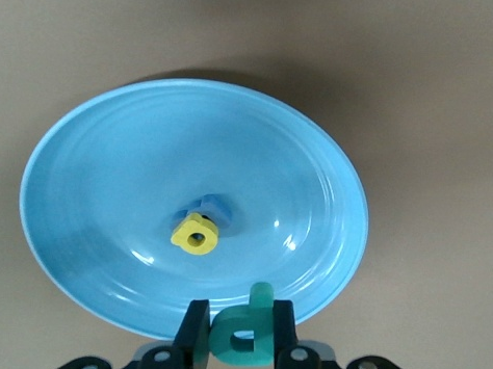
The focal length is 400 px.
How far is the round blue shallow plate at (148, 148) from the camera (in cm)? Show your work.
Real size ≈ 18.8 cm
Edge pixels: (23, 227), (360, 184)
Apparent size = √((360 − 23)² + (227 − 184)²) = 340 px
Distance from the camera = focal length × real size ÷ apparent size = 400 × 18.8 ÷ 340 = 22.1 cm
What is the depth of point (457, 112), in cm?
22.6
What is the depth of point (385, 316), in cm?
31.6
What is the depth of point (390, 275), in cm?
29.2
